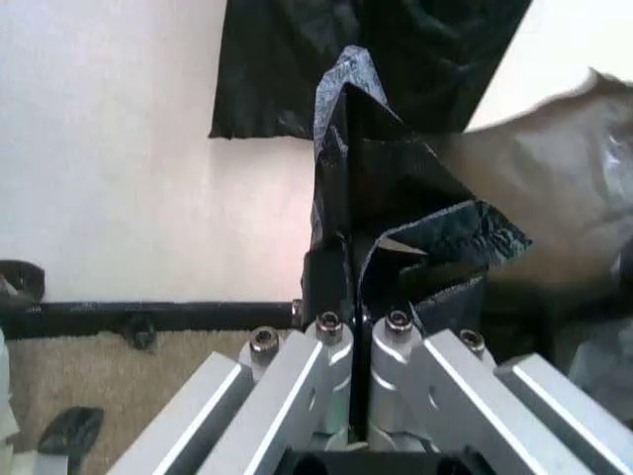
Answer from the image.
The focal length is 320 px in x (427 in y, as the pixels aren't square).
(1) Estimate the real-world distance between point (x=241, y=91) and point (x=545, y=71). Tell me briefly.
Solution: 17.6 inches
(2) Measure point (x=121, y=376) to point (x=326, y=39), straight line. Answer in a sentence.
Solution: I'd say 18.1 inches.
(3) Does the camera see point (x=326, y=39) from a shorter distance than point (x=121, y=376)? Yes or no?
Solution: Yes.
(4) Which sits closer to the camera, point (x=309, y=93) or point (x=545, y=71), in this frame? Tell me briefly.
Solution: Point (x=309, y=93), it seems.
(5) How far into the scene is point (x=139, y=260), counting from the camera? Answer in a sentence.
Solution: Its depth is about 18.4 inches.
